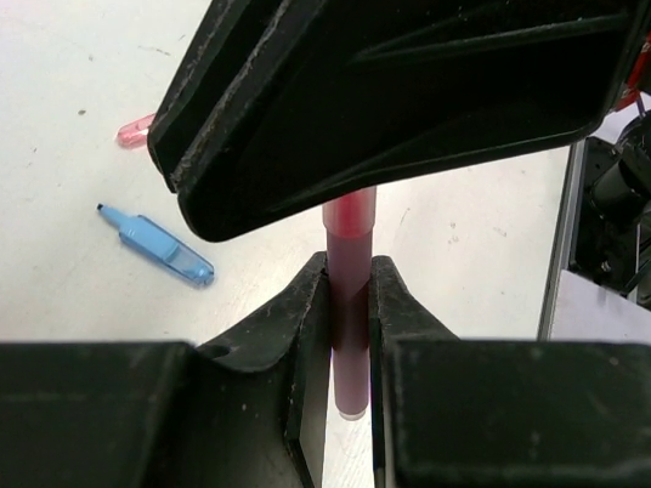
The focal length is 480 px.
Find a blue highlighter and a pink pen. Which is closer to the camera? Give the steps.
Blue highlighter: at (141, 234), depth ≈ 39.2 cm
Pink pen: at (349, 214), depth ≈ 10.9 cm
Depths: 10.9 < 39.2
Closer: pink pen
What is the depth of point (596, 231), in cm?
51.0
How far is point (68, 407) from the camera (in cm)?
3.2
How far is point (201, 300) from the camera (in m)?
0.387
